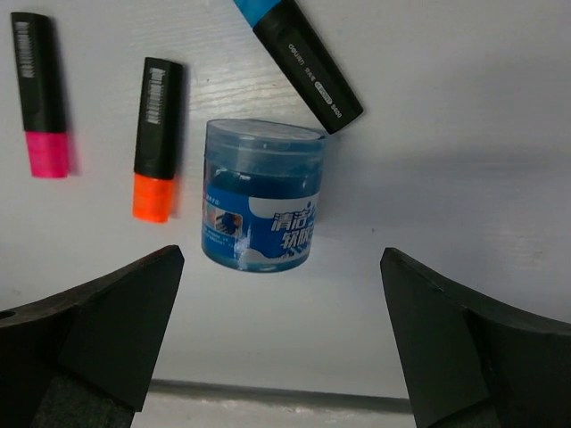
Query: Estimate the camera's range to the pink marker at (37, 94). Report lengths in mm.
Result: 226
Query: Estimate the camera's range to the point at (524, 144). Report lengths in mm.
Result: 193
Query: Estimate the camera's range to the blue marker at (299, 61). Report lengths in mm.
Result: 190
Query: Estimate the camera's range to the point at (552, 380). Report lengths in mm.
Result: 54
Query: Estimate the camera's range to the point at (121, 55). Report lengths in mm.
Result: 221
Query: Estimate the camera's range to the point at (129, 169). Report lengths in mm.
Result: 245
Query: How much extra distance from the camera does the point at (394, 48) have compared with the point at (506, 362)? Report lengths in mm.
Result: 130
